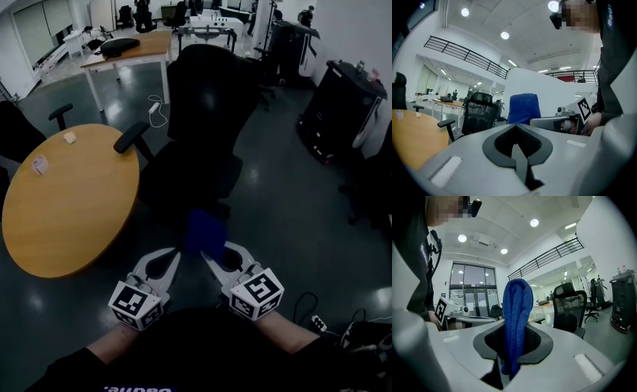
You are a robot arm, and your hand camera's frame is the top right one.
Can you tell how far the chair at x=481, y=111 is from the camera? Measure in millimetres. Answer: approximately 769 mm
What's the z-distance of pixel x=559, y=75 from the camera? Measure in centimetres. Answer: approximately 344.2 cm
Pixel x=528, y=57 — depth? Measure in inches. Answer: approximately 217.0 in
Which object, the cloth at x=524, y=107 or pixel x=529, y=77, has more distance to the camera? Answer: pixel x=529, y=77
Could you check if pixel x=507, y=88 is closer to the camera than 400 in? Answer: yes
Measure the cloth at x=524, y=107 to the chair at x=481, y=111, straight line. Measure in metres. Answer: approximately 0.839 m
